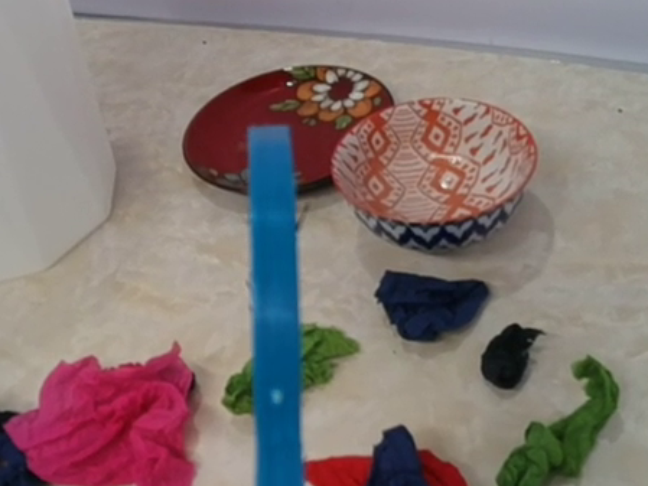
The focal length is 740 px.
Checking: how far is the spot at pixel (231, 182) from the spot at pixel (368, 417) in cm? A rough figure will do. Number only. 21
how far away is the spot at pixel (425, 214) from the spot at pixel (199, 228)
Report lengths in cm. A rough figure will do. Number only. 15
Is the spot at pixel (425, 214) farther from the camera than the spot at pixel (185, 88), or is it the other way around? spot at pixel (185, 88)
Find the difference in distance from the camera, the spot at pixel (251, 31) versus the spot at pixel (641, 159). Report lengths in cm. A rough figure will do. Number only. 23
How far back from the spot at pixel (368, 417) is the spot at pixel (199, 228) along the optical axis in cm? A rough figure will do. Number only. 13
